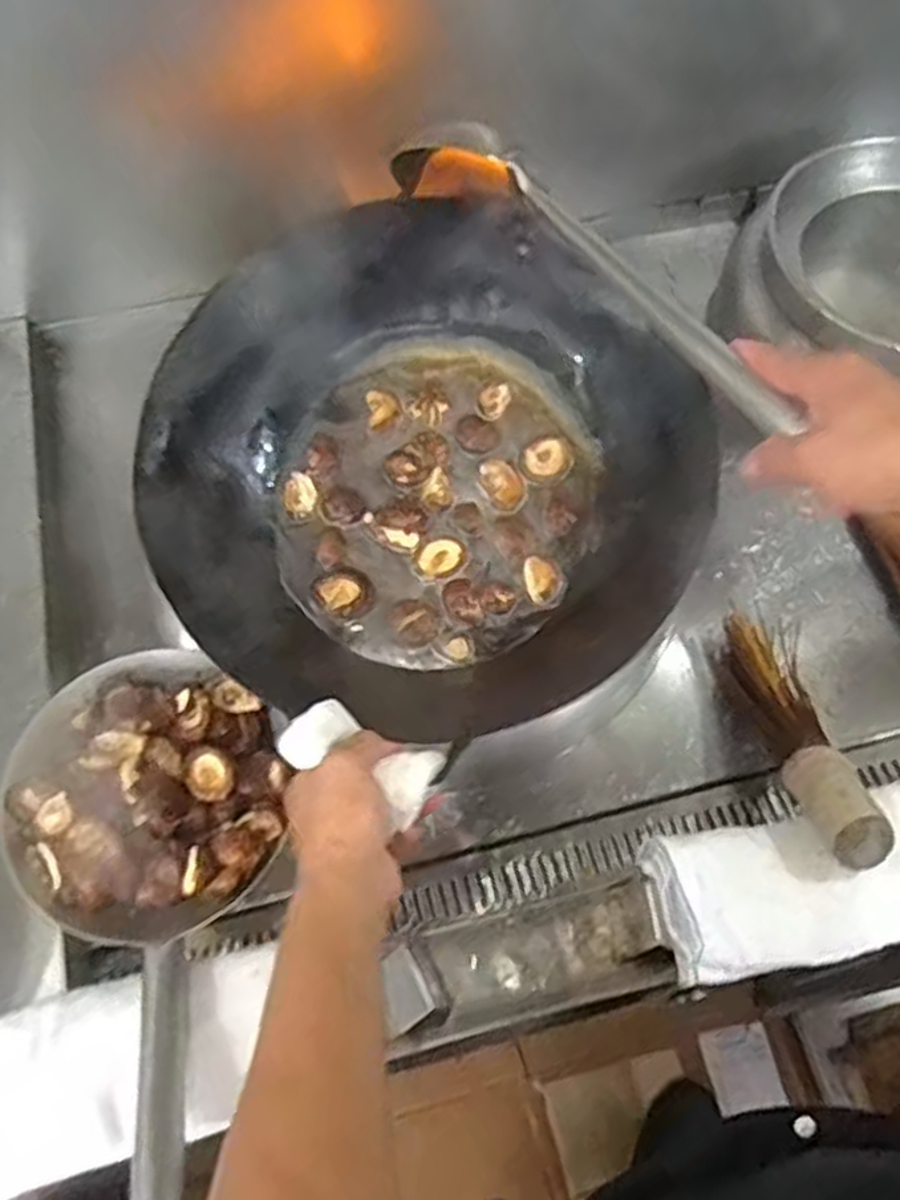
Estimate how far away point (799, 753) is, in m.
0.752
